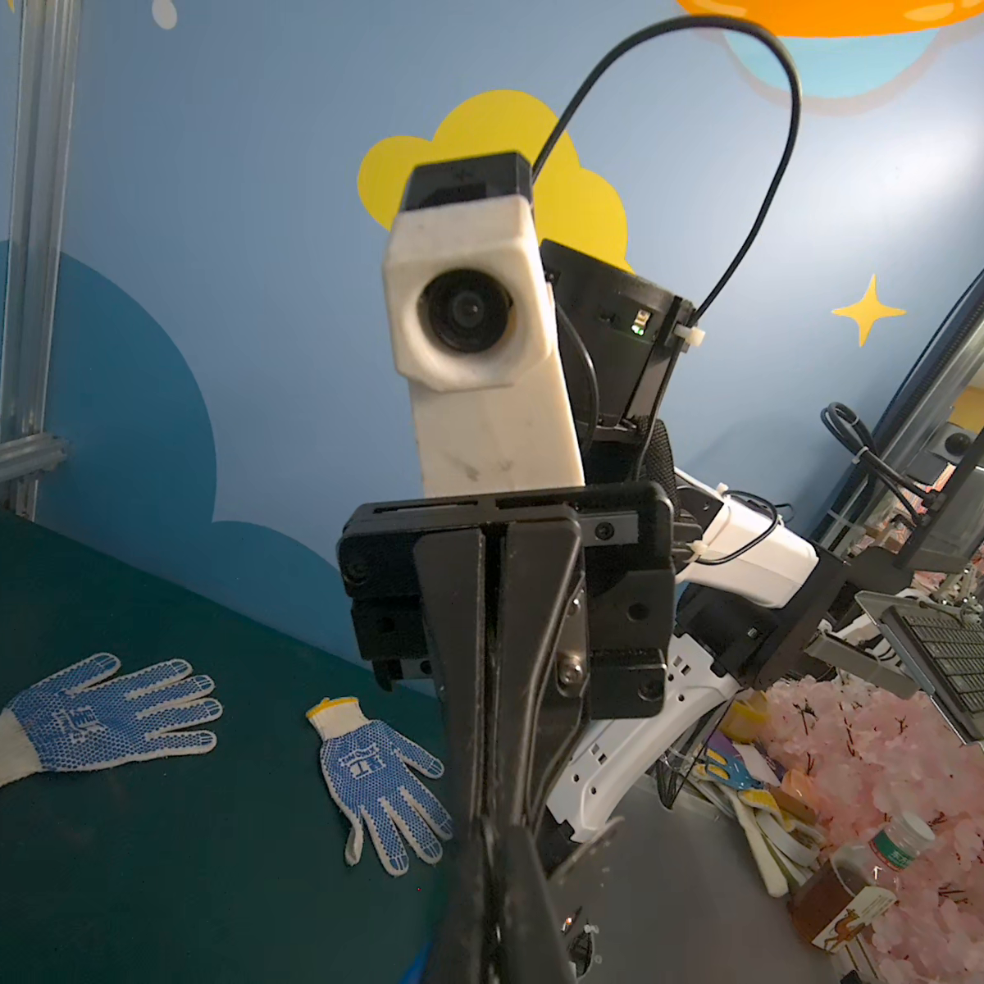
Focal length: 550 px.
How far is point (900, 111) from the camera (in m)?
0.544
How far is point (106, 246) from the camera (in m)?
0.648
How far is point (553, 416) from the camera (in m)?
0.148
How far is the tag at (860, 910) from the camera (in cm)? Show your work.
Physical span ≈ 10.9 cm
Edges: (818, 946), (887, 888)
Apparent span = √((887 - 818)² + (946 - 888)²) = 90 px
Distance from the camera = focal length · physical span / apparent span = 550 · 10.9 / 90 = 66.6 cm
